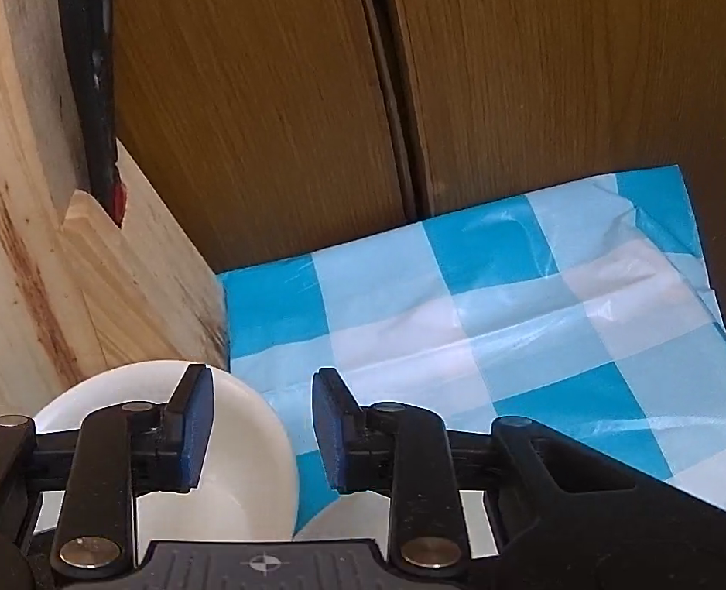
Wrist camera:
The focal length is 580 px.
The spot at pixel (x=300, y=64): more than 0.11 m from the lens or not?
Yes
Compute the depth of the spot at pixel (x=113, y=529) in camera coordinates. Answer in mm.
About 60 mm
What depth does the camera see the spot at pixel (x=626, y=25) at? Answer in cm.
About 23.0 cm
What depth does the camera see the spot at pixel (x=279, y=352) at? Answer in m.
About 0.255 m
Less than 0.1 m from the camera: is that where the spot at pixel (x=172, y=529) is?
No
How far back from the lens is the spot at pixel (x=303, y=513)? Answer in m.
About 0.202 m
